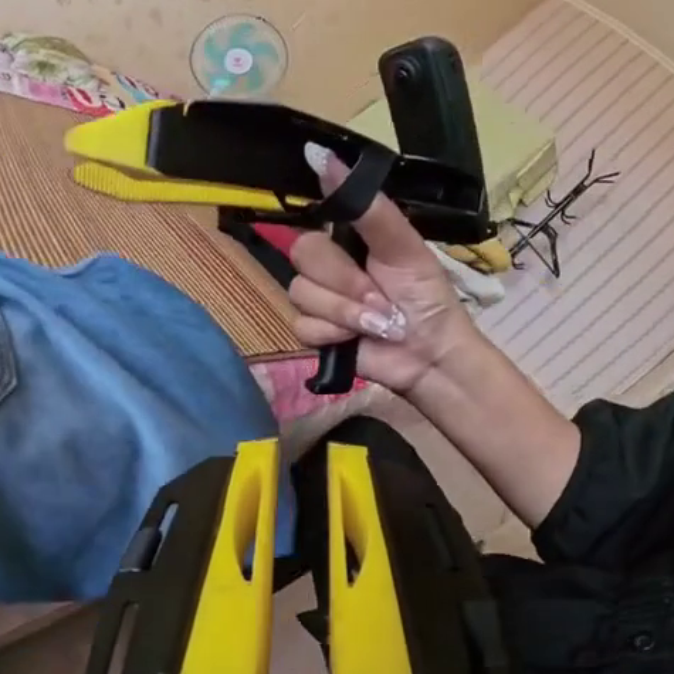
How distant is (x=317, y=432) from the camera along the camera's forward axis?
1.528 feet

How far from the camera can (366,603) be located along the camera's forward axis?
6.5cm

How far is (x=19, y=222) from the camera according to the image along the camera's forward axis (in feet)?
1.006

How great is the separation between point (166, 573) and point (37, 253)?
0.345m

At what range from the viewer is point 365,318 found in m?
0.204

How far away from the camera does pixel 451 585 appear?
7.0 centimetres

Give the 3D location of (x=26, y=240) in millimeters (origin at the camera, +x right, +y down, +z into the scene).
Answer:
(-269, -105, 296)

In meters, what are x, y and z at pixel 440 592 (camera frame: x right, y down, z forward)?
(0.022, 0.050, 0.068)

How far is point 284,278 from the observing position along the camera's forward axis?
0.593m

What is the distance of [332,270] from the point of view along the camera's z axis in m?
0.204

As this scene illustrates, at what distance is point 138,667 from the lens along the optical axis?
1.84 inches

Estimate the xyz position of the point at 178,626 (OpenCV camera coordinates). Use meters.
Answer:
(-0.029, 0.051, 0.056)

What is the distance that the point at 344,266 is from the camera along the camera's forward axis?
205mm
